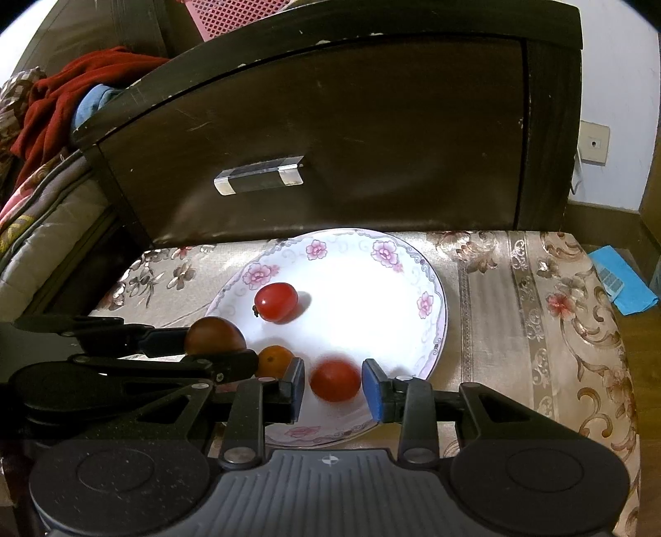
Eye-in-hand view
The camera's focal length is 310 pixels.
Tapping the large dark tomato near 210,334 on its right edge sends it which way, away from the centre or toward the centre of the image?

Away from the centre

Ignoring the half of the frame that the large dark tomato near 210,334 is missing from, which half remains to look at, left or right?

Left

